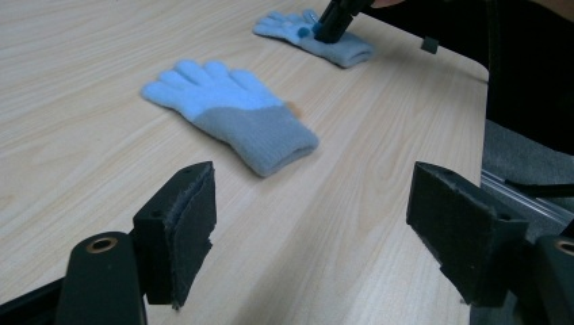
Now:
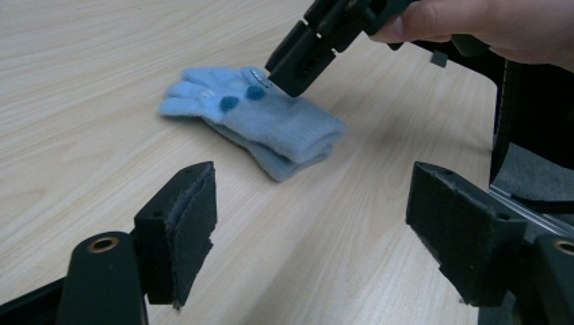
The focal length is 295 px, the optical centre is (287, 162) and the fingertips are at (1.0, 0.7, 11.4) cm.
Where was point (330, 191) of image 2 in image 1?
[317, 186]
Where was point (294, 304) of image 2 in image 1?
[279, 306]
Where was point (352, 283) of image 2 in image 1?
[340, 282]
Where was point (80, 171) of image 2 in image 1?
[51, 174]
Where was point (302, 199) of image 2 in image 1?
[288, 195]
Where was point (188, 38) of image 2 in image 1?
[169, 30]
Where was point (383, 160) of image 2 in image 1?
[372, 152]
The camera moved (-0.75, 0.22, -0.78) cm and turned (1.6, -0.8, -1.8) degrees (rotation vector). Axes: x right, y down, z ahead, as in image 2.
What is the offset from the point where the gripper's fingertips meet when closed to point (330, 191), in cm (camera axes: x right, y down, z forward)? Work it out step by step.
Same point in image 1: (317, 186)
Lens distortion: small
With the camera's turn undone = (317, 186) rotated by (-1.6, 0.8, 1.8) degrees = (320, 195)
Disparity in x = 320 - 330 = -10 px
Pixels from centre = 320 - 287 = 33 px
Depth = (focal length * move right - pixels from centre * move ahead) / disparity = (295 * (-0.75) - 33 * (-0.78)) / (-10) = (-221.25 - (-25.74)) / (-10) = -195.51 / (-10) = 19.6 cm
Right of the camera = (x - centre x) * depth / focal length = (330 - 287) * 19.6 / 295 = 2.9 cm
Down from the camera = (y - centre y) * depth / focal length = (191 - 162) * 19.6 / 295 = 1.9 cm
From the fingertips = (right, down, depth) - fingertips = (2.9, 1.9, 19.6) - (1.0, 0.7, 11.4) = (1.9, 1.2, 8.2) cm
Between the fingers? no
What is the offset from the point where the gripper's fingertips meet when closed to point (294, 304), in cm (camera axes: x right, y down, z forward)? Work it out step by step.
Same point in image 1: (279, 306)
Lens distortion: small
With the camera's turn undone = (279, 306) rotated by (-1.6, 0.8, 1.8) degrees = (278, 316)
Disparity in x = 278 - 294 = -16 px
Pixels from centre = 278 - 287 = -9 px
Depth = (focal length * move right - pixels from centre * move ahead) / disparity = (295 * (-0.75) - (-9) * (-0.78)) / (-16) = (-221.25 - 7.02) / (-16) = -228.27 / (-16) = 14.3 cm
Right of the camera = (x - centre x) * depth / focal length = (294 - 287) * 14.3 / 295 = 0.3 cm
Down from the camera = (y - centre y) * depth / focal length = (304 - 162) * 14.3 / 295 = 6.9 cm
From the fingertips = (right, down, depth) - fingertips = (0.3, 6.9, 14.3) - (1.0, 0.7, 11.4) = (-0.7, 6.2, 2.9) cm
Between the fingers? no
